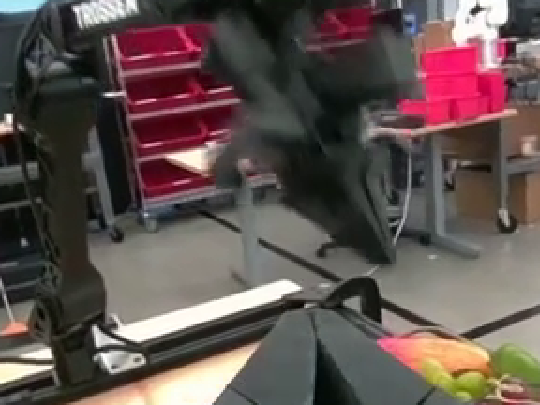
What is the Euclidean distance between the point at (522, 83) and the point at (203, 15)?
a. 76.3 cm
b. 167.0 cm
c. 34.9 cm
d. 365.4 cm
d
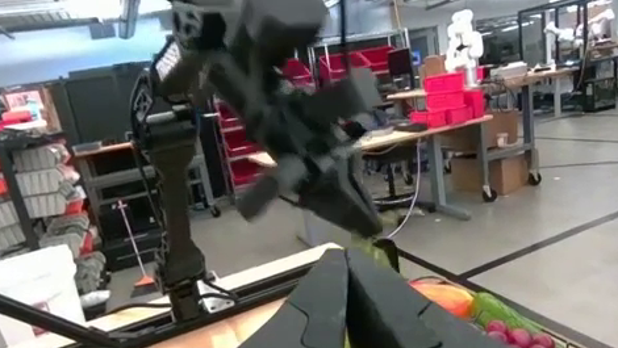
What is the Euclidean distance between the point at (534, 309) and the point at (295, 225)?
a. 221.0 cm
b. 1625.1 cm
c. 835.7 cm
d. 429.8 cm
a
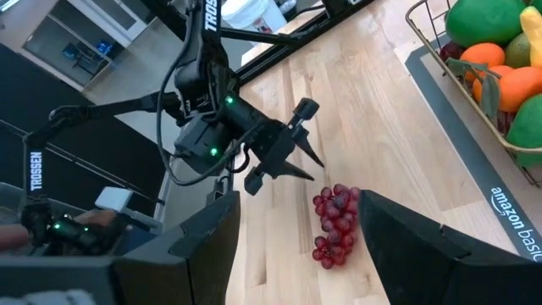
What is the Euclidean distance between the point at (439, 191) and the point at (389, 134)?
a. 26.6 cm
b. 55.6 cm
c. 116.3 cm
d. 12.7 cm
d
